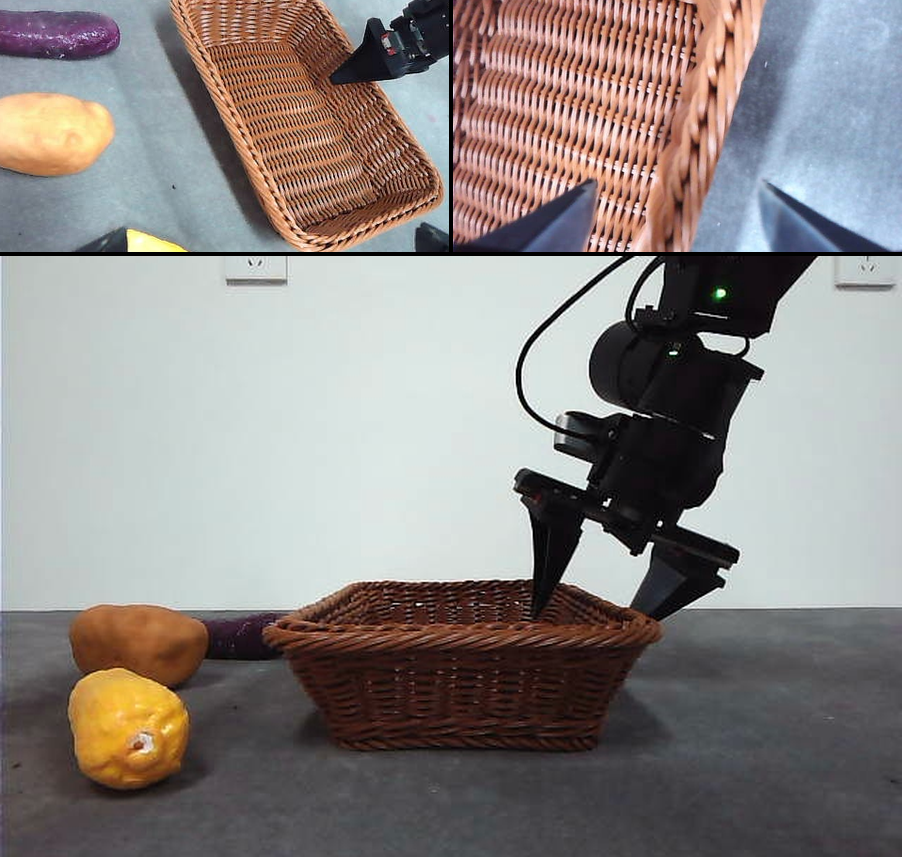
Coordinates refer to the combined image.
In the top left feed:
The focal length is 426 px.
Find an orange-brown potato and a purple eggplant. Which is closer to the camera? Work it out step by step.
Orange-brown potato: at (42, 135), depth ~ 29.5 cm
Purple eggplant: at (42, 32), depth ~ 37.1 cm
Comparison: 29.5 < 37.1
Answer: orange-brown potato
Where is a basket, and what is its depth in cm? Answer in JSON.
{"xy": [379, 223], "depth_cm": 36.4}
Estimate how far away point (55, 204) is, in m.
0.327
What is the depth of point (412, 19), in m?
0.400
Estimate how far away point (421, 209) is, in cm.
39.3
